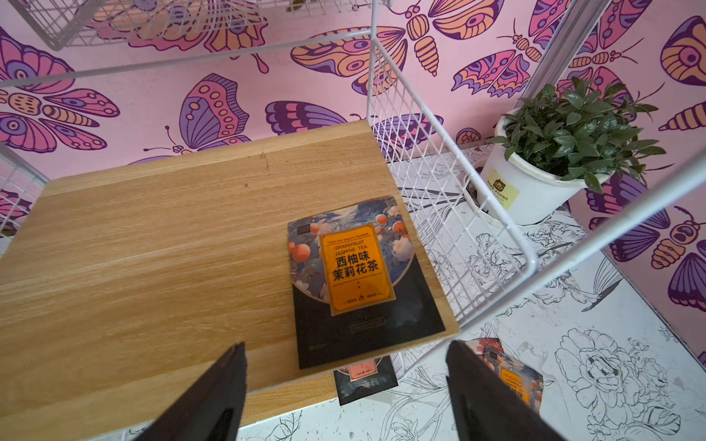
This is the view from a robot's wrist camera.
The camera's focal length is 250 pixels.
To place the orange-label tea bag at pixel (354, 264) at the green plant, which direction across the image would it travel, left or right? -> right
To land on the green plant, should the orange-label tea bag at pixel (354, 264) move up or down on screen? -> up
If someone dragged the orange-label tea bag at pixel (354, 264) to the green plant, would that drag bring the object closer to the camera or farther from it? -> farther
